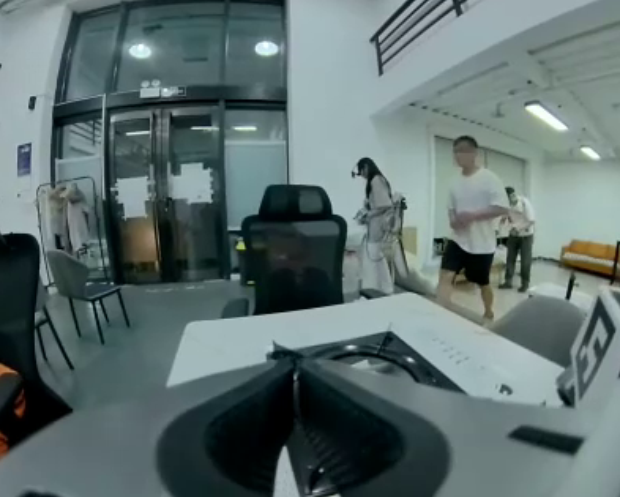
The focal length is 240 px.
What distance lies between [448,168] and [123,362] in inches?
194.54

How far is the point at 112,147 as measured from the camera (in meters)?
2.49

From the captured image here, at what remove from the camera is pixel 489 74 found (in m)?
1.97

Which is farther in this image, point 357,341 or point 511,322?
point 511,322

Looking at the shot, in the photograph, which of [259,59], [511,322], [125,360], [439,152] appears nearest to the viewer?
[511,322]

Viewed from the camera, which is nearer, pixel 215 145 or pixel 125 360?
pixel 125 360

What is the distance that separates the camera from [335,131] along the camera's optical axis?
9.885 feet

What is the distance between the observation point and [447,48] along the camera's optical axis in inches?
65.86

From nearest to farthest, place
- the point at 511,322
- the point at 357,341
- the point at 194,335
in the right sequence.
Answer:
the point at 357,341
the point at 194,335
the point at 511,322

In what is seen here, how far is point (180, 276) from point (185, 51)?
10.675 ft

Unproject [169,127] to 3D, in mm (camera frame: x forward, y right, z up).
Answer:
(2680, -1866, 1633)

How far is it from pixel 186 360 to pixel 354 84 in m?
3.71

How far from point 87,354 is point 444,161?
16.939 feet

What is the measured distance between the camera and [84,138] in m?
2.35

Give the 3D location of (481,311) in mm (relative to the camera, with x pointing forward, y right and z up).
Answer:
(2463, 2033, -749)

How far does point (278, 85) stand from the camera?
2972 mm

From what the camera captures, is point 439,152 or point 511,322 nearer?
point 511,322

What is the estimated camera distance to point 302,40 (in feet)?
8.77

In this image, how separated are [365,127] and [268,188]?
2665 millimetres

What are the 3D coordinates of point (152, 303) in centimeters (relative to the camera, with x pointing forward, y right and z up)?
(237.0, -178.7, -64.2)

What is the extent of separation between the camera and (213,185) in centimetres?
300.4

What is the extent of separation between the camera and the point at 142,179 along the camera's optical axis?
2.70 meters

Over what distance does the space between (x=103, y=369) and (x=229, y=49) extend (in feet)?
13.17
